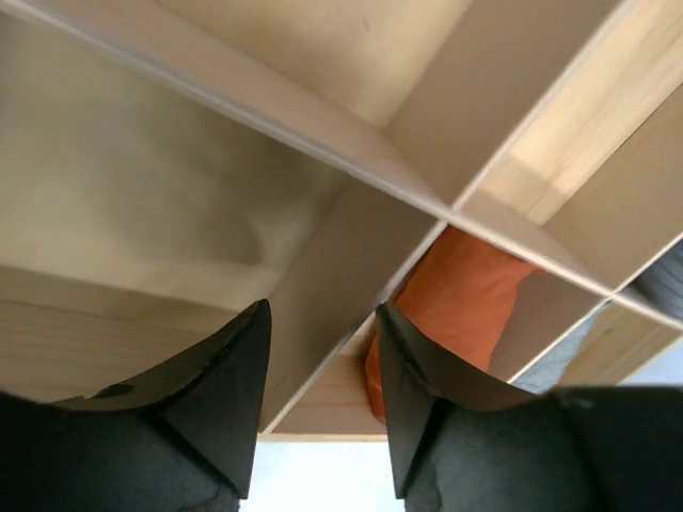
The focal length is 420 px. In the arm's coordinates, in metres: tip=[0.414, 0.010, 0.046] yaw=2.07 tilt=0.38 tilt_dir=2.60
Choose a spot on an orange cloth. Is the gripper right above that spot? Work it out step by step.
Orange cloth: at (459, 298)
Going straight down, the gripper lands at: (325, 309)
Gap right in the picture ≈ 0.056 m
Gap up in the picture ≈ -0.012 m (as if seen from straight overhead; perspective puts the point's pixel above the landing spot)
Picture right, in the arm's axes = (cos(yaw), sin(yaw)) = (cos(2.07), sin(2.07)) = (-0.479, 0.878)
Picture up, in the arm's axes = (-sin(yaw), cos(yaw)) = (-0.878, -0.479)
Move = gap right × picture right + gap up × picture up = 0.056 × (-0.479, 0.878) + (-0.012) × (-0.878, -0.479) = (-0.016, 0.055) m
New position = tip + move = (0.414, 0.010) + (-0.016, 0.055) = (0.398, 0.065) m
Length of the move = √((-0.016)² + 0.055²) = 0.057 m
Lined up (within 0.02 m)? 0.057 ≥ 0.02, so no
